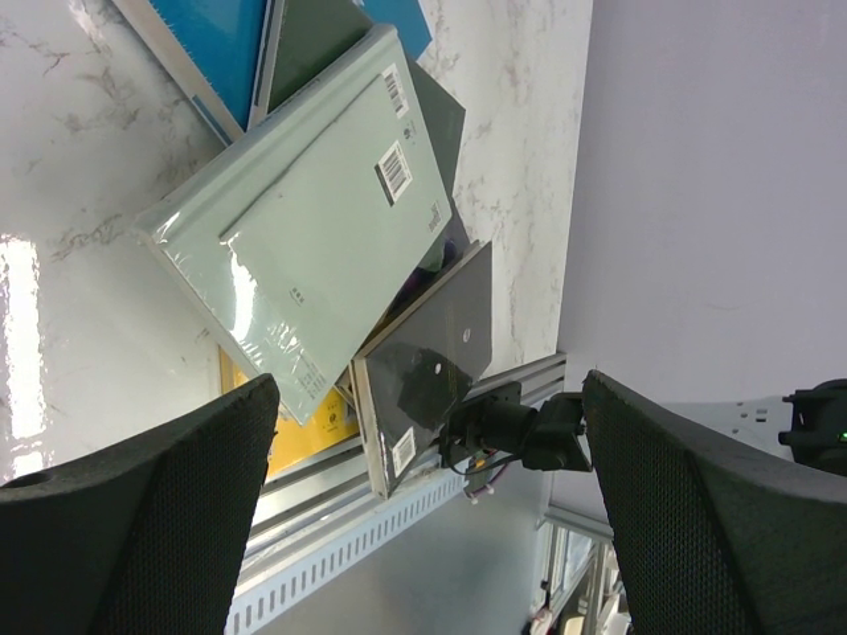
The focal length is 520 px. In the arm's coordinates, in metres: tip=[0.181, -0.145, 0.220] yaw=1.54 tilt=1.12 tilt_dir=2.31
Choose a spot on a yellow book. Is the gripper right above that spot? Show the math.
Yellow book: at (334, 423)
Going straight down, the gripper lands at: (84, 310)
Error right in the picture ≈ 0.166 m
Error up in the picture ≈ -0.119 m
Picture right, in the arm's axes = (cos(yaw), sin(yaw)) = (cos(1.54), sin(1.54)) = (0.031, 1.000)
Picture up, in the arm's axes = (-sin(yaw), cos(yaw)) = (-1.000, 0.031)
Move = error right × picture right + error up × picture up = 0.166 × (0.031, 1.000) + (-0.119) × (-1.000, 0.031) = (0.124, 0.162) m
New position = tip + move = (0.181, -0.145) + (0.124, 0.162) = (0.305, 0.017) m
Distance to move = √(0.124² + 0.162²) = 0.204 m
Lined up (within 0.02 m)? 0.204 ≥ 0.02, so no
